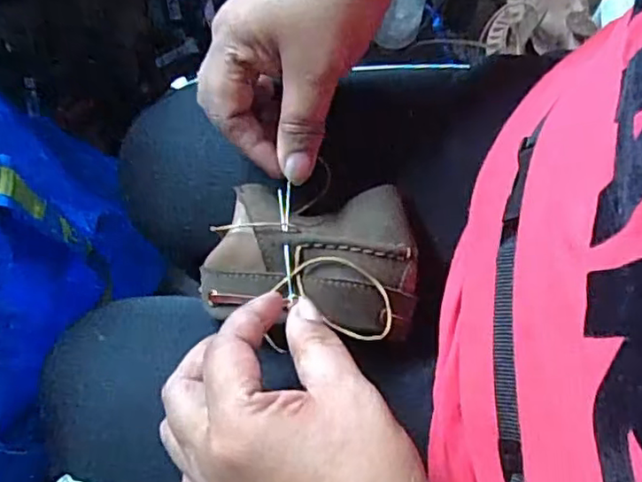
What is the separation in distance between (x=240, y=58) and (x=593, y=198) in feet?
0.576

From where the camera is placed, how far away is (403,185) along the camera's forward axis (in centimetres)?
34.0

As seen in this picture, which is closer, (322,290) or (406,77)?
(322,290)

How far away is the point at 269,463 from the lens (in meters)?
0.215

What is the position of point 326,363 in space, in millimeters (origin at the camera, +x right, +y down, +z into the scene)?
(2, 49, 249)

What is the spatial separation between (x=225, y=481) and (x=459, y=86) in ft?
0.875

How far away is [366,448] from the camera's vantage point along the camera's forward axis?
220 mm

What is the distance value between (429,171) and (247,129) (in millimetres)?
105

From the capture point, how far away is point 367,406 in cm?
23.2

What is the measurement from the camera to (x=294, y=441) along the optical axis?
0.715 ft

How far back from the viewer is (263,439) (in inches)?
8.56

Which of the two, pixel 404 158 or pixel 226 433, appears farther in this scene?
pixel 404 158

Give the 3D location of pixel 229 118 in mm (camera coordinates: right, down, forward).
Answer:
(-45, -60, 306)

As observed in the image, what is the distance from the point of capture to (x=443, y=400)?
0.284 metres

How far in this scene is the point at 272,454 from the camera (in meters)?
0.216

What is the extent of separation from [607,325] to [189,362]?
165 millimetres

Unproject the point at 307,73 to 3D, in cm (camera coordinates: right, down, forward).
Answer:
(-0.6, -7.8, 29.2)

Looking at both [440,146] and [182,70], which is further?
[182,70]

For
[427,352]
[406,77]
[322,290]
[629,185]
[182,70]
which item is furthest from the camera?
[182,70]

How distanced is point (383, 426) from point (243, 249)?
120 millimetres

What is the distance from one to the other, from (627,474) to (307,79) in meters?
0.211

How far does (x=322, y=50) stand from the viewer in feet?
0.936

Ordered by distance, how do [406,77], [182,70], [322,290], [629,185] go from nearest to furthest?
[629,185]
[322,290]
[406,77]
[182,70]
